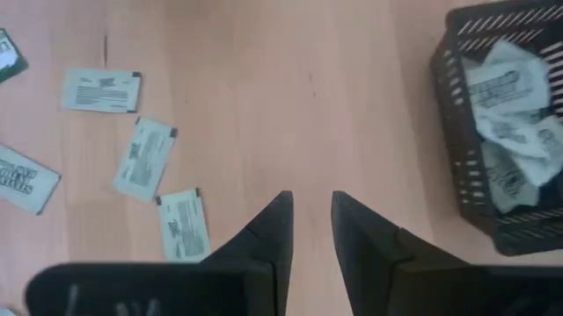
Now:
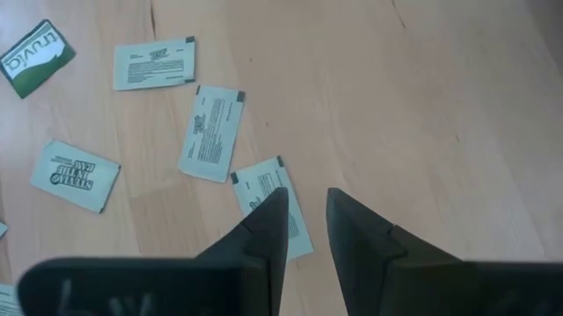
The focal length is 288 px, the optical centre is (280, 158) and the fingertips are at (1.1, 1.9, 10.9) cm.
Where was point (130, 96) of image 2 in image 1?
[76, 116]
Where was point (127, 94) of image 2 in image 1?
[73, 113]
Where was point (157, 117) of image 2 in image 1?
[99, 138]
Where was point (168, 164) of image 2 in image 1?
[104, 181]
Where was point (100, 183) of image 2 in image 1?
[40, 189]
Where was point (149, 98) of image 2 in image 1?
[93, 120]
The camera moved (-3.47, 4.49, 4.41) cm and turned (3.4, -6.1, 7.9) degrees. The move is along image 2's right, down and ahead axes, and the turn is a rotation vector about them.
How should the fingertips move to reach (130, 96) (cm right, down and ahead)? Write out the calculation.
Match in image 1: (76, 116)
Lens distortion: small
Corrected for the turn = (76, 116) rotated by (-3.4, 6.1, -7.9) degrees = (117, 160)
Shift in y = 160 - 96 = 64 px
Pixels from centre = 160 - 158 = 2 px
Depth = (focal length * move down - pixels from centre * move ahead) / shift = (288 * 4.49 - 2 * 4.41) / 64 = (1293.12 - 8.82) / 64 = 1284.3 / 64 = 20.1 cm
Right of the camera = (x - centre x) * depth / focal length = (130 - 280) * 20.1 / 288 = -10.5 cm
Down from the camera = (y - centre y) * depth / focal length = (96 - 158) * 20.1 / 288 = -4.3 cm
Offset = (right, down, depth) - fingertips = (-10.5, -4.3, 20.1) - (1.1, 1.9, 10.9) = (-11.6, -6.2, 9.2) cm
Would closing now pinch that exact spot? no
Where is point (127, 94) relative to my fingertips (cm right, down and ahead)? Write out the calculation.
Match in image 1: (73, 113)
Lens distortion: small
Corrected for the turn = (73, 113) rotated by (-3.4, 6.1, -7.9) degrees = (114, 157)
Shift in y = 157 - 94 = 63 px
Pixels from centre = 157 - 158 = -1 px
Depth = (focal length * move down - pixels from centre * move ahead) / shift = (288 * 4.49 - (-1) * 4.41) / 63 = (1293.12 - (-4.41)) / 63 = 1297.53 / 63 = 20.6 cm
Right of the camera = (x - centre x) * depth / focal length = (127 - 280) * 20.6 / 288 = -10.9 cm
Down from the camera = (y - centre y) * depth / focal length = (94 - 158) * 20.6 / 288 = -4.6 cm
Offset = (right, down, depth) - fingertips = (-10.9, -4.6, 20.6) - (1.1, 1.9, 10.9) = (-12.0, -6.5, 9.7) cm
Would closing now pinch that exact spot? no
